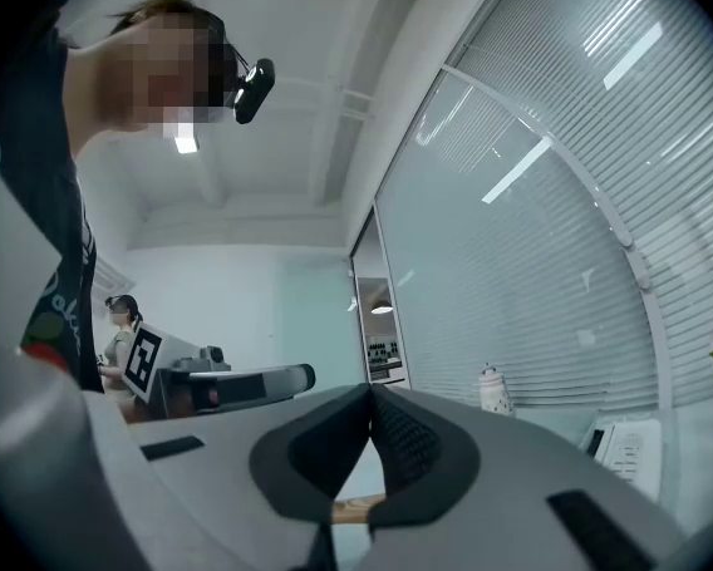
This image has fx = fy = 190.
depth order point (416, 324) vs point (340, 128) - farther: point (340, 128)
point (503, 275) distance to camera: 0.52m
point (207, 316) z distance from camera: 1.80m
larger camera distance point (438, 260) or point (265, 197): point (265, 197)
